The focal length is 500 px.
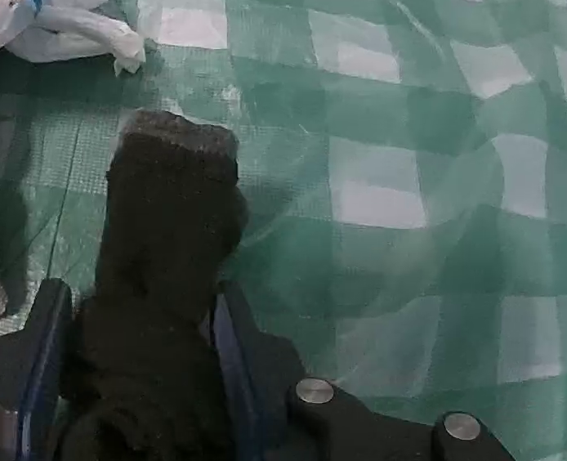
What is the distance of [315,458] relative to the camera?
7.6 centimetres

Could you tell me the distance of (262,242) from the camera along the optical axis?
5.94 inches

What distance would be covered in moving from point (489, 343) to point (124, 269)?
12.4cm

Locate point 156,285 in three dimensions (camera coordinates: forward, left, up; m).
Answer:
(0.109, 0.028, -0.012)

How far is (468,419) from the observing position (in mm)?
81

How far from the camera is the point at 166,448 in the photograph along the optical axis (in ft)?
0.283

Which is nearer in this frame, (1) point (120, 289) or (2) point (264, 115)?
(1) point (120, 289)

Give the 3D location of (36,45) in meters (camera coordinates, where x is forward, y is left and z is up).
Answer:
(0.134, 0.074, 0.057)

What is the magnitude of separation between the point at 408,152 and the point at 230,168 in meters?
0.094

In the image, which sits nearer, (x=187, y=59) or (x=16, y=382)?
(x=16, y=382)

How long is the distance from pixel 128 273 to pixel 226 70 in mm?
89

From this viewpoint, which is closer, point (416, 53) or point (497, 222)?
point (497, 222)

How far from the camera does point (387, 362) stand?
0.485ft

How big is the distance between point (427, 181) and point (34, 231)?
0.131 metres

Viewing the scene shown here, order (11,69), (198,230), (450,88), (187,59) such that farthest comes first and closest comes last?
(450,88), (187,59), (11,69), (198,230)

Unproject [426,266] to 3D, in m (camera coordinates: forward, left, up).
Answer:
(0.162, -0.048, -0.012)

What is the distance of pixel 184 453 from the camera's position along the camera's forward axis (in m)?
0.088

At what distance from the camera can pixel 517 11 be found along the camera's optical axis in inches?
8.85

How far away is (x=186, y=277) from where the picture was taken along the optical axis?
10.9 cm

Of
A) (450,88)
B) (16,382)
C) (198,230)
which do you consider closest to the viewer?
(16,382)

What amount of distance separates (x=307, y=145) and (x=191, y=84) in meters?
0.044

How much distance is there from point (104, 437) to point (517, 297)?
146 mm

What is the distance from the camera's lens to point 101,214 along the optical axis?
0.138m
